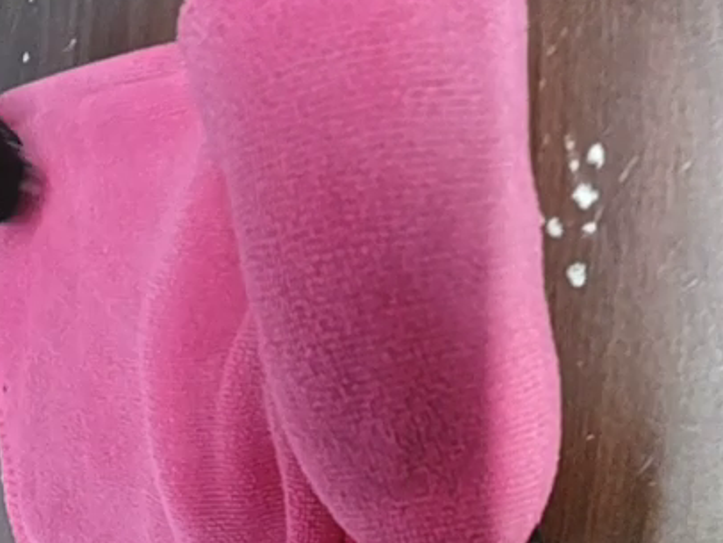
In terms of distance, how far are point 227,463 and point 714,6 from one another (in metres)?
0.14

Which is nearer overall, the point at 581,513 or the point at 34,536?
the point at 581,513

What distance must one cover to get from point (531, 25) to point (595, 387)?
0.237 feet

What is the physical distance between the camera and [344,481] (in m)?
0.07

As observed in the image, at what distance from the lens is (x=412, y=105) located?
67 millimetres

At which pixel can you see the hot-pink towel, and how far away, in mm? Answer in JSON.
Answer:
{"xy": [378, 234], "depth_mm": 69}

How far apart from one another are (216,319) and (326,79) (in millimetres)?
66

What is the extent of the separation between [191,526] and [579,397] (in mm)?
89

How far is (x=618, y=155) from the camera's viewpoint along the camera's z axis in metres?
0.10

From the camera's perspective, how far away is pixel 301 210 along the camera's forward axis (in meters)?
0.07

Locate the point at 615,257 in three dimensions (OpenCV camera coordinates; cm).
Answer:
(4.7, -0.2, 10.4)

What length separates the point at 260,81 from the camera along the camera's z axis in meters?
0.07

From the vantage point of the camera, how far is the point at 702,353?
99 millimetres

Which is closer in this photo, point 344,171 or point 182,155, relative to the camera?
point 344,171

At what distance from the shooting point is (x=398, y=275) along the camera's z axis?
0.07 meters

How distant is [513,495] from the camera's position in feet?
0.23

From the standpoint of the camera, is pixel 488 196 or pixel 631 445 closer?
pixel 488 196

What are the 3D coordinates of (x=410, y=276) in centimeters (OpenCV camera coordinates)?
(0.6, 0.1, 6.9)
